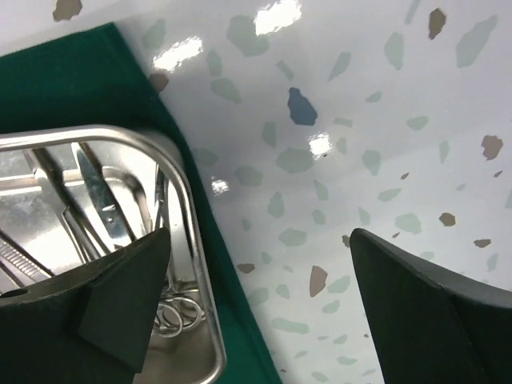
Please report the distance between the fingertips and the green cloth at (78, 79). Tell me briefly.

From the fingertips, the distance to the green cloth at (78, 79) comes to 4.2 inches.

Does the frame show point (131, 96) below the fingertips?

No.

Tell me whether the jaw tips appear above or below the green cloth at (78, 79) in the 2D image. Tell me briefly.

The jaw tips appear below the green cloth at (78, 79) in the 2D image.

